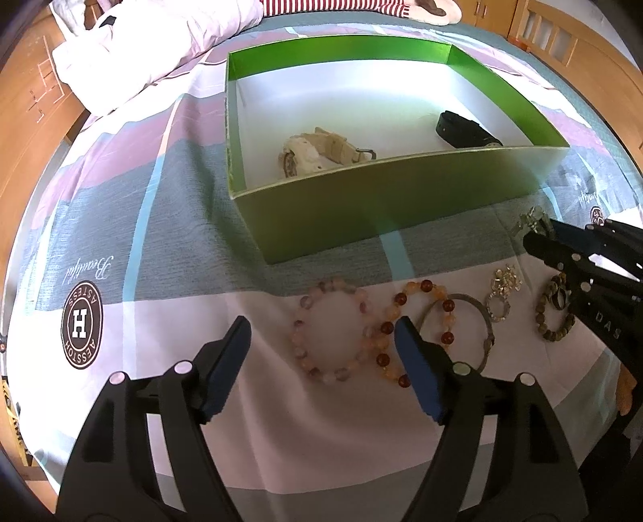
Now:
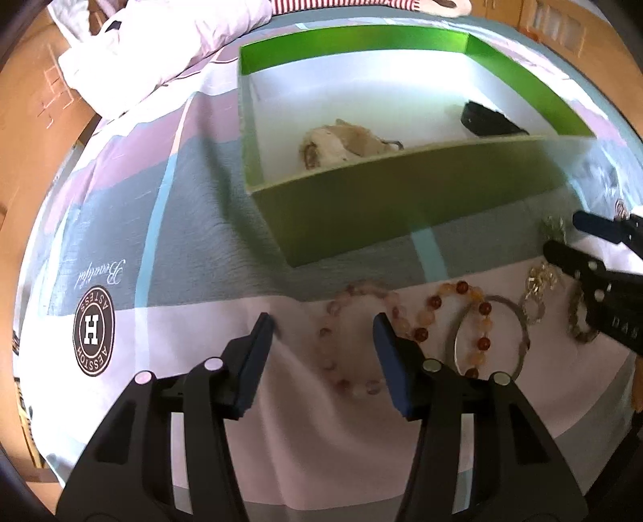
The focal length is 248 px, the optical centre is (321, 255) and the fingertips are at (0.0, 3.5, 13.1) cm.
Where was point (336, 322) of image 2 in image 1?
[309, 315]
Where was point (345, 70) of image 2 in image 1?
[330, 78]
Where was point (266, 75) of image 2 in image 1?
[252, 81]
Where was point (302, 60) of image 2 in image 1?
[289, 67]
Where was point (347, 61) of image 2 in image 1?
[332, 69]
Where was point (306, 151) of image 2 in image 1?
[285, 158]
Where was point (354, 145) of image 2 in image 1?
[330, 153]
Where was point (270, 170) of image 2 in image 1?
[251, 176]
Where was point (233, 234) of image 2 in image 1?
[215, 234]
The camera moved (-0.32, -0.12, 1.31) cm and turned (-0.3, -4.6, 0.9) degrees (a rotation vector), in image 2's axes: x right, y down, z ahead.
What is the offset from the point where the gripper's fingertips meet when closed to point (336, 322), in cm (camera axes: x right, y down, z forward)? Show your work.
Match in image 1: (309, 315)
Lens distortion: small
Without the rotation = (309, 315) rotated by (0.3, 4.6, -0.9) degrees = (330, 314)
Disparity in y = 314 - 322 = -8 px, too small to triangulate
Depth ≈ 12.6 cm
Right of the camera = (x - centre x) * depth / focal length = (336 - 321) * 12.6 / 248 = 0.8 cm
Down from the camera = (y - centre y) * depth / focal length = (322 - 255) * 12.6 / 248 = 3.4 cm
From the fingertips = (right, down, depth) - fingertips = (0.8, 3.4, 12.6) - (0.0, 3.5, 13.1) = (0.8, -0.1, -0.5) cm
If I closed now, would that point be between the fingertips? yes
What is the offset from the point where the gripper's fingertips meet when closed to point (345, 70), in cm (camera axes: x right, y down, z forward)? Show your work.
Match in image 1: (330, 78)
Lens distortion: too large to triangulate
Depth ≈ 20.8 cm
Right of the camera ≈ 2.6 cm
Down from the camera ≈ -19.7 cm
From the fingertips = (right, down, depth) - fingertips = (2.6, -19.7, 20.8) - (0.0, 3.5, 13.1) = (2.6, -23.2, 7.7) cm
If I closed now, would that point be between the fingertips? no
